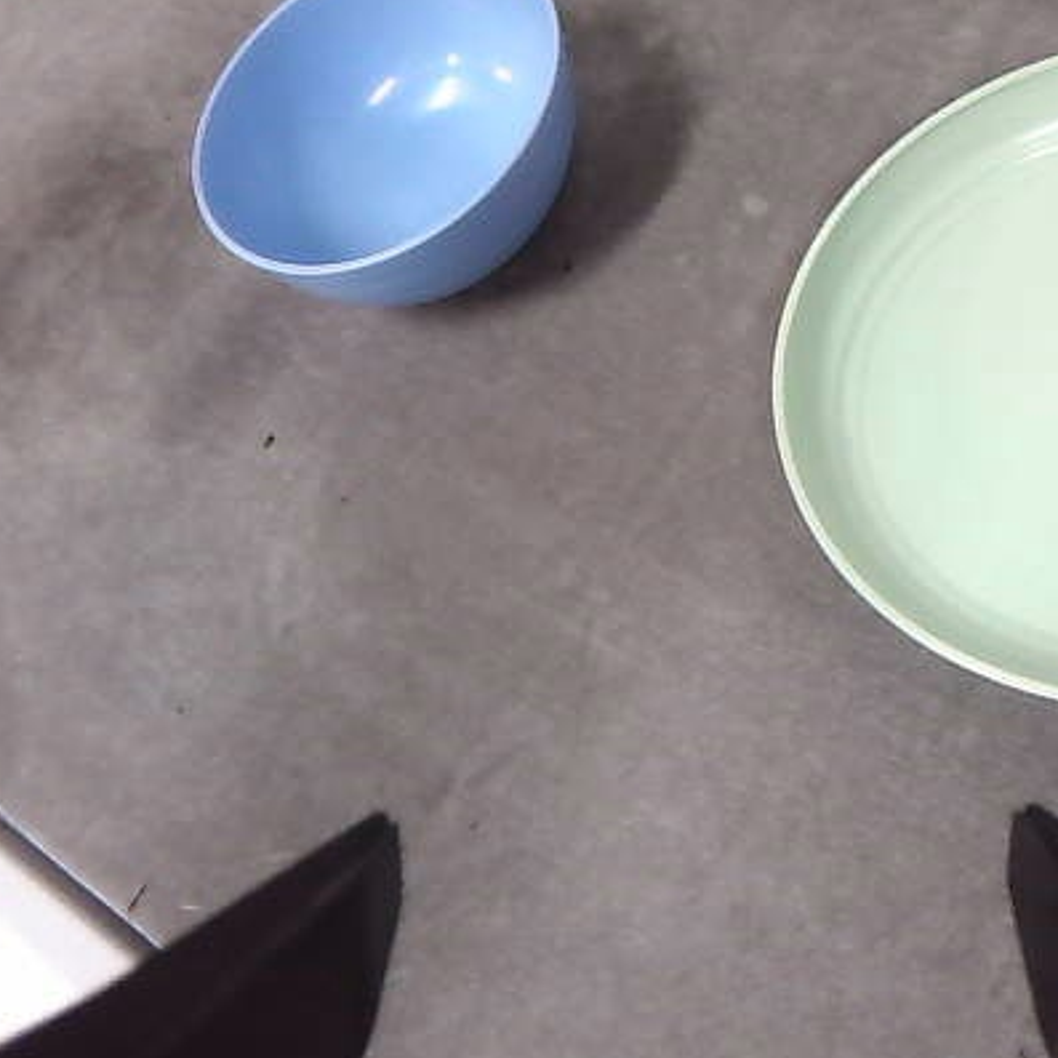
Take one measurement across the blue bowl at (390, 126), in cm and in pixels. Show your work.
Physical size ~ 12.9 cm
Edges: (201, 121), (574, 121)
Size in pixels = 574 - 201 = 373 px
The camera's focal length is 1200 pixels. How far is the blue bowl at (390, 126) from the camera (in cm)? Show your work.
Distance = focal length * physical size / size in pixels = 1200 * 12.9 / 373 = 41.5 cm
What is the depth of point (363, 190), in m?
0.441
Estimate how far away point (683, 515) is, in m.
0.365
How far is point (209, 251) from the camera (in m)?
0.472
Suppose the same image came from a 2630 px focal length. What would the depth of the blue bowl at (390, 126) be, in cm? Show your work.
Distance = focal length * physical size / size in pixels = 2630 * 12.9 / 373 = 91.0 cm
